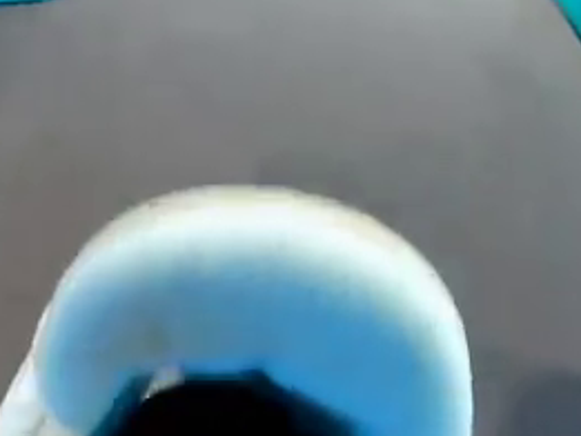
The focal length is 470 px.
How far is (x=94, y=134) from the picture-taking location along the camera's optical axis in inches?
7.24

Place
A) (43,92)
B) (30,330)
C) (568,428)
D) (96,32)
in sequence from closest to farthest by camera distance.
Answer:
(30,330)
(568,428)
(43,92)
(96,32)

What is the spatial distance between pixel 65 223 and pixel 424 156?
0.158m

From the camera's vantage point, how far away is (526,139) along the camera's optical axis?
246mm

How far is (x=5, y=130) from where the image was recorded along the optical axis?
179 mm

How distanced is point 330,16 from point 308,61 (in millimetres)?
51

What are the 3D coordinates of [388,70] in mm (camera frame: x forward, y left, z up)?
(244, -55, 82)

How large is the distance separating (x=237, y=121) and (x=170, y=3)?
101 millimetres

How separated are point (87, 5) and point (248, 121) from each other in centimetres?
12.8

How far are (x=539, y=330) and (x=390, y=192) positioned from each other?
3.47 inches

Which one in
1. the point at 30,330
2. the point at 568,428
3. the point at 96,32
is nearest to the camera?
the point at 30,330

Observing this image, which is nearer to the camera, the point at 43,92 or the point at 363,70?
the point at 43,92

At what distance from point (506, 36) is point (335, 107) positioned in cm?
19.3

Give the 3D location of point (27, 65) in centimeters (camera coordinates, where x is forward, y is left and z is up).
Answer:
(20.2, 12.3, 8.5)

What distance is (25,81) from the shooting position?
0.643 ft

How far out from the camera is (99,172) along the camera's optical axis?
0.175m

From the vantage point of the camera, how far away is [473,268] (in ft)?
0.619

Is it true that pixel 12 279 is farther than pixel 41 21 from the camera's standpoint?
No

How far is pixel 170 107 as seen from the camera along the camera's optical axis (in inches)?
7.82

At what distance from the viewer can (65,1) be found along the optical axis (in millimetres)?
235

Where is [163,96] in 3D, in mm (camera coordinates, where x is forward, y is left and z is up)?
(202, 53, 56)

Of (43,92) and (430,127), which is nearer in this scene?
(43,92)

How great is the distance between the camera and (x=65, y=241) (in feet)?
0.513
